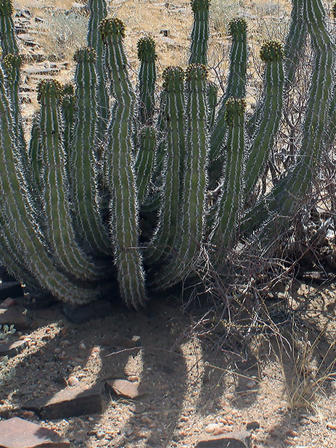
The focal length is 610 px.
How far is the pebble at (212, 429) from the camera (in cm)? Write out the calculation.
Opposite edges: (204, 428), (221, 428)
Actual size ≈ 8.4 cm
Apparent size = 221 - 204 = 17 px
Depth = focal length × actual size / apparent size = 610 × 8.4 / 17 = 301.4 cm
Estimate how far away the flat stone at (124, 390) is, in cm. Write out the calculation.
Opposite edges: (105, 385), (139, 392)
Actual size ≈ 18.5 cm
Apparent size = √((139 - 105)² + (392 - 385)²) = 35 px
Depth = focal length × actual size / apparent size = 610 × 18.5 / 35 = 322.4 cm
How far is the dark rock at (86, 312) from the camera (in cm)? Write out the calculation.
Opposite edges: (61, 313), (112, 308)
Actual size ≈ 32.4 cm
Apparent size = √((112 - 61)² + (313 - 308)²) = 51 px
Depth = focal length × actual size / apparent size = 610 × 32.4 / 51 = 387.5 cm
